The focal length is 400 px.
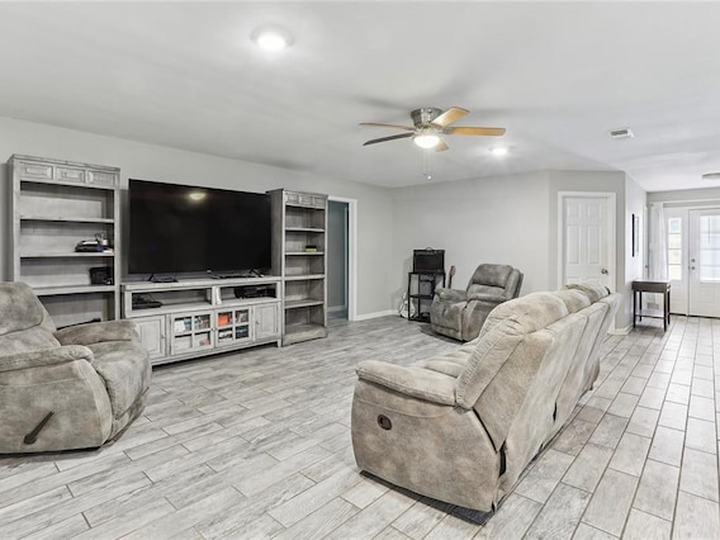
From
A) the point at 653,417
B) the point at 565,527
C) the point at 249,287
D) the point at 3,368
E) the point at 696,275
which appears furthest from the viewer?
the point at 696,275

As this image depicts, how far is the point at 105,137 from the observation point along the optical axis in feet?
13.7

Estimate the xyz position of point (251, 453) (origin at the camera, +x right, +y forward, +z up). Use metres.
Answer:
(-0.67, 2.46, -1.12)

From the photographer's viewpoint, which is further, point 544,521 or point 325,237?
point 325,237

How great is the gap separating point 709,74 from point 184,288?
4.74m

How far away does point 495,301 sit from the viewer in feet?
17.2

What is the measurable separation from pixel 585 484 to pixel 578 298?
0.99 meters

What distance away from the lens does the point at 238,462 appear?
235cm

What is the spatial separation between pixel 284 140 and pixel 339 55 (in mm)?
2022

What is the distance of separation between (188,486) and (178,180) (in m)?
3.67

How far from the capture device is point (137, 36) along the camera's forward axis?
2.26 m

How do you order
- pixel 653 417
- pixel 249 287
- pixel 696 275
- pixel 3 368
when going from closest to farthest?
pixel 3 368
pixel 653 417
pixel 249 287
pixel 696 275

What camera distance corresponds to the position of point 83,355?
2350 millimetres

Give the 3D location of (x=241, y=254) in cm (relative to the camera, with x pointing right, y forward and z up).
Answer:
(-148, 498, 20)

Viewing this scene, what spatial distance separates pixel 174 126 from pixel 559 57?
3.32 m

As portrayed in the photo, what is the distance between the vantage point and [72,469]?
2.25 meters

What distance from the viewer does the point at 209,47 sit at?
2.38m

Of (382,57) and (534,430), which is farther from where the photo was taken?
(382,57)

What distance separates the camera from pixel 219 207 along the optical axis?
4.76m

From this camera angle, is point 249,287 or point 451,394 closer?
point 451,394

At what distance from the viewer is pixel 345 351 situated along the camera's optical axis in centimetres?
489

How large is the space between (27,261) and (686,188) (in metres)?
9.88

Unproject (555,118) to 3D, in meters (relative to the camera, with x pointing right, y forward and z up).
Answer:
(1.76, 3.64, 1.36)
